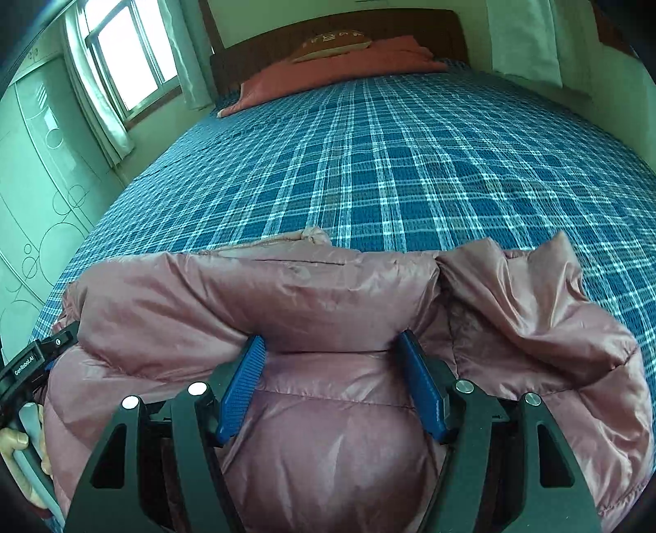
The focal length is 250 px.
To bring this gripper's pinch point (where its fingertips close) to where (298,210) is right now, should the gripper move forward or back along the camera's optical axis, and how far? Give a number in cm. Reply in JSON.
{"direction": "forward", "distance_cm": 10.2}

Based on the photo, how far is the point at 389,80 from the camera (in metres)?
0.611

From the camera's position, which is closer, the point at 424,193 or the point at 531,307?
the point at 531,307

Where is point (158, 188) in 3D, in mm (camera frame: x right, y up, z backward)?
(-401, 200, -453)

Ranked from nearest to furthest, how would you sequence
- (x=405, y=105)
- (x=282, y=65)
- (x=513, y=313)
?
(x=513, y=313) < (x=405, y=105) < (x=282, y=65)

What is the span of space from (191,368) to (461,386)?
121 mm

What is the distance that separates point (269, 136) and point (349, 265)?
0.432 metres

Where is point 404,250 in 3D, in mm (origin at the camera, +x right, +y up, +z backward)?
(51, 17, -170)

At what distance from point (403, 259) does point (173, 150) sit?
0.982 metres

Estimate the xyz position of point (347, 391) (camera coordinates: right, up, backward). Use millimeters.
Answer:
(7, -53, -105)

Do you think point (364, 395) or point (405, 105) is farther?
point (405, 105)

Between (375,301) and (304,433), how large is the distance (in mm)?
67

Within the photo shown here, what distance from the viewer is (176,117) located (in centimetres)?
125.9

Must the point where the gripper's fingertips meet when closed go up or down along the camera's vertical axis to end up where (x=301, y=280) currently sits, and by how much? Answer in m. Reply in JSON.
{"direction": "up", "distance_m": 0.034}

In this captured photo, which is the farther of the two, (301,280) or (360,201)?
(360,201)

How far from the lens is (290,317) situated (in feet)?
0.361

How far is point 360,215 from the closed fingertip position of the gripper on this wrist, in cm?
11.7

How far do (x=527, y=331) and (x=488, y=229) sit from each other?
3.96 inches

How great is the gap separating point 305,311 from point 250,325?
0.028 m

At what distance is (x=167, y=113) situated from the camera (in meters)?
1.230

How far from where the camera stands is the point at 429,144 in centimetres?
25.4

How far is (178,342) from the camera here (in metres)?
0.107

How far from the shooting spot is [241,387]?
0.279 feet

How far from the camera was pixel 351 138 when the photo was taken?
1.029 ft

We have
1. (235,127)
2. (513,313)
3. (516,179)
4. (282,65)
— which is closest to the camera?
(513,313)

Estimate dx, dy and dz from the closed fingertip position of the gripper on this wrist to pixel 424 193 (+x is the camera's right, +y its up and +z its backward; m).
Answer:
(0.081, 0.109, -0.074)

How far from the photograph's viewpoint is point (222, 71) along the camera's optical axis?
1.022m
